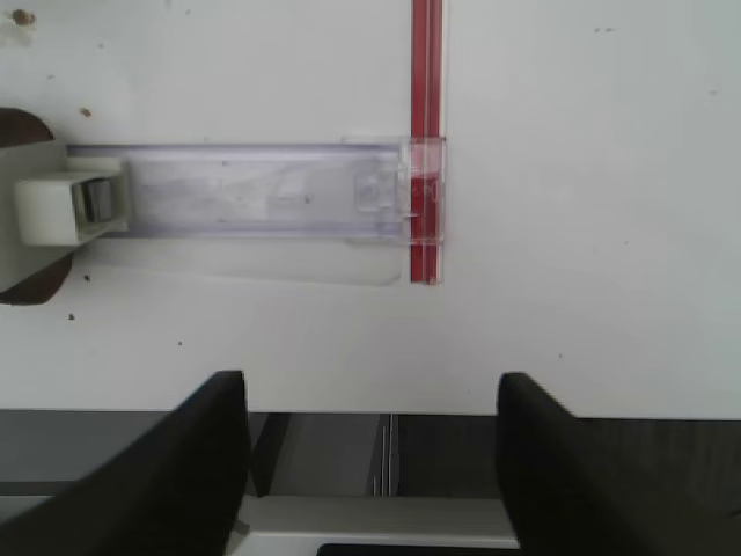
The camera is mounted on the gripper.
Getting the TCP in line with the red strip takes 19 millimetres right and 17 millimetres up.
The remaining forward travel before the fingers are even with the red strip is 97 millimetres.
